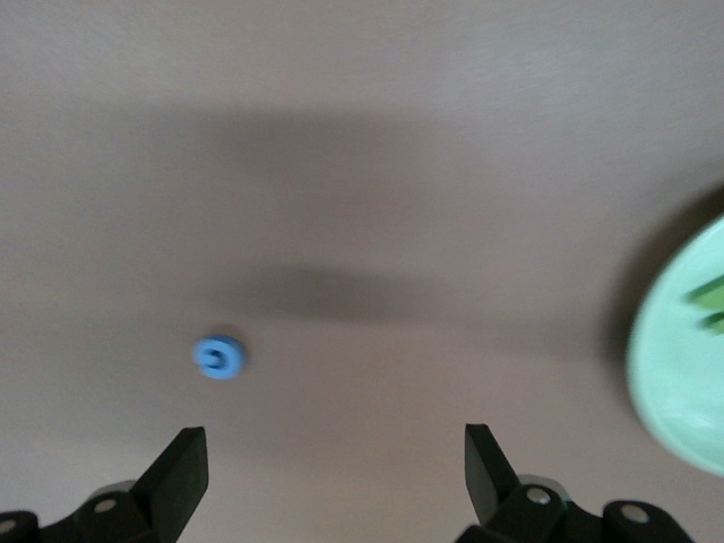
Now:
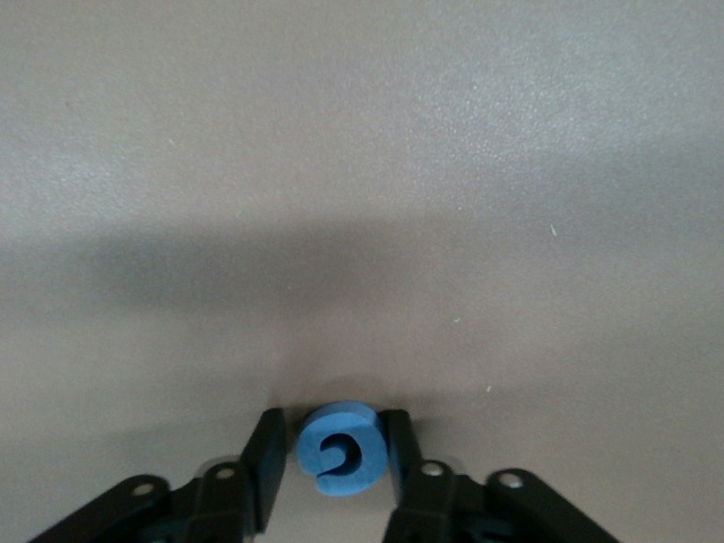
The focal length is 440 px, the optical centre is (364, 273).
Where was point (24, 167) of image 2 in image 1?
[79, 189]
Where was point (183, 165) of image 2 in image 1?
[157, 208]
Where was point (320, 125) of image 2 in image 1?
[225, 205]
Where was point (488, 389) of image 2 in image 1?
[292, 347]
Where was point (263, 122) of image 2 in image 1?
[198, 197]
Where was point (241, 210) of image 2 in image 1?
[183, 235]
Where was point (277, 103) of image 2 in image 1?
[206, 190]
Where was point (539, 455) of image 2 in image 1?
[314, 383]
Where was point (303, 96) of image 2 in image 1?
[219, 190]
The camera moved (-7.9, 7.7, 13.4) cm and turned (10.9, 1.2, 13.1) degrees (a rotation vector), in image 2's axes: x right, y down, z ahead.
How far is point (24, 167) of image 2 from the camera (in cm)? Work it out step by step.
Same point in image 1: (79, 189)
Lens distortion: small
Corrected for the turn = (79, 189) rotated by (-10.9, -1.2, -13.1) degrees = (65, 341)
Shift in y = 341 - 167 = 174 px
Pixels from centre = 341 - 273 = 68 px
Depth = (focal length * move down - pixels from centre * move ahead) / shift = (440 * 7.7 - 68 * 13.4) / 174 = (3388 - 911.2) / 174 = 2476.8 / 174 = 14.2 cm
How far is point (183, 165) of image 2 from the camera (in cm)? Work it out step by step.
Same point in image 1: (157, 208)
Lens distortion: small
Corrected for the turn = (157, 208) rotated by (-10.9, -1.2, -13.1) degrees = (146, 341)
Shift in y = 341 - 165 = 176 px
Pixels from centre = 341 - 273 = 68 px
Depth = (focal length * move down - pixels from centre * move ahead) / shift = (440 * 7.7 - 68 * 13.4) / 176 = (3388 - 911.2) / 176 = 2476.8 / 176 = 14.1 cm
